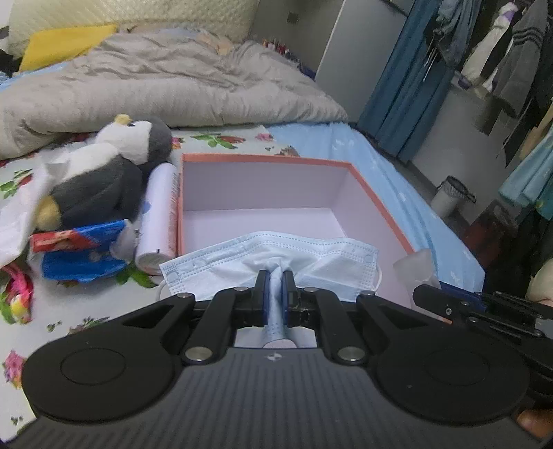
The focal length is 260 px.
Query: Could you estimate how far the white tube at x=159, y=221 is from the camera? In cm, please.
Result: 34.3
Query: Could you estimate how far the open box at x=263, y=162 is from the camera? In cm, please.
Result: 41.2
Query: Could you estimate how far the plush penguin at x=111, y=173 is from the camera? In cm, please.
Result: 32.4
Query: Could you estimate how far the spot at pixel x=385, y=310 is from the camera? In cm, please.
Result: 8.5
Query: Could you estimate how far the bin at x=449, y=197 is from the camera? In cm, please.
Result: 163.9
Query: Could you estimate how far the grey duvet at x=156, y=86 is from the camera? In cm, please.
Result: 53.3
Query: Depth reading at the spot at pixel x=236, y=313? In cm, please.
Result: 9.1
